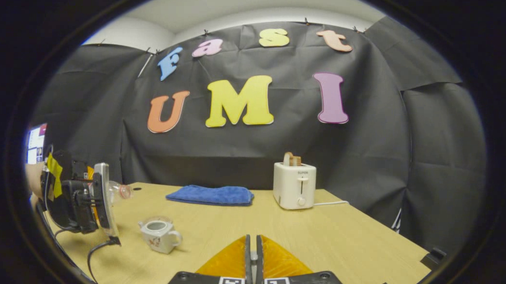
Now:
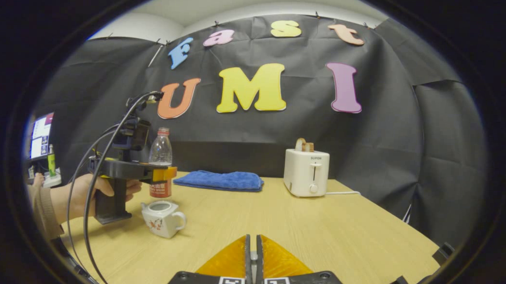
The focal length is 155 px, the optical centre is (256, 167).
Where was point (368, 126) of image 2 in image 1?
[355, 136]
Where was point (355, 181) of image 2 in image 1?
[343, 190]
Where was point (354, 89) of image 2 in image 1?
[341, 99]
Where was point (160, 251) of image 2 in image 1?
[161, 268]
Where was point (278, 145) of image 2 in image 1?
[266, 159]
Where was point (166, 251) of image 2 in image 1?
[166, 267]
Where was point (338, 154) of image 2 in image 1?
[326, 165]
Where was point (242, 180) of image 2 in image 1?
[232, 195]
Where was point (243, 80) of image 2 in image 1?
[231, 93]
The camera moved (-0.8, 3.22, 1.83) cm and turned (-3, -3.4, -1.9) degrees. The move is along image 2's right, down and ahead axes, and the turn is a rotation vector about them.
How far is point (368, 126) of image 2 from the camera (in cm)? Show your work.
Same point in image 1: (355, 136)
Lens distortion: too large to triangulate
Depth ≈ 55.8 cm
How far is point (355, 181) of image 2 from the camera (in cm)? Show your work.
Same point in image 1: (343, 190)
Lens distortion: too large to triangulate
Depth ≈ 63.8 cm
